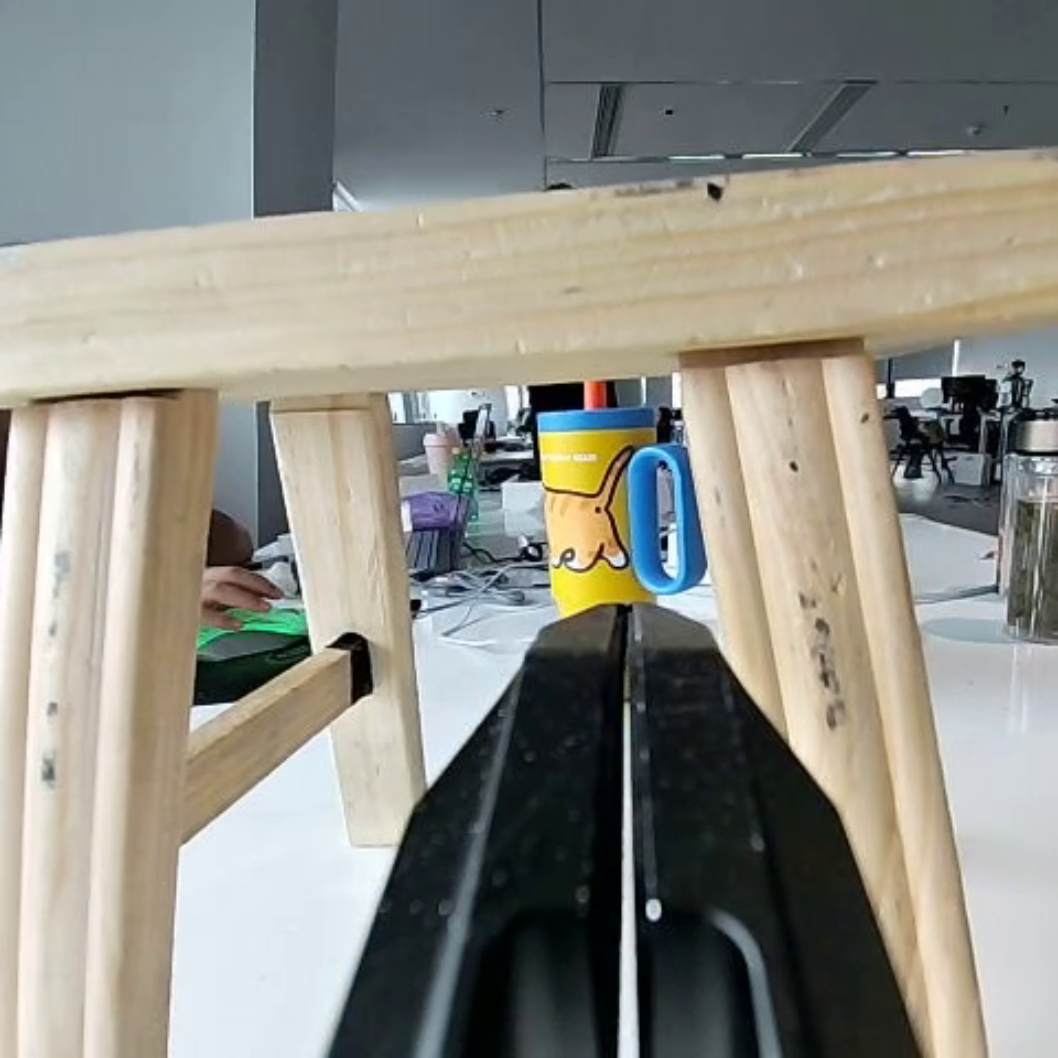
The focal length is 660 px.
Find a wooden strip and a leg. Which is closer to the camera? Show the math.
Wooden strip: pixel (247, 739), depth ≈ 20.3 cm
Leg: pixel (336, 441), depth ≈ 23.9 cm
Compare the depths: 20.3 < 23.9
Closer: wooden strip
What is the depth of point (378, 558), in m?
0.26
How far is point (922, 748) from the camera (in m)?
0.13
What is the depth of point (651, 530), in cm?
45.1
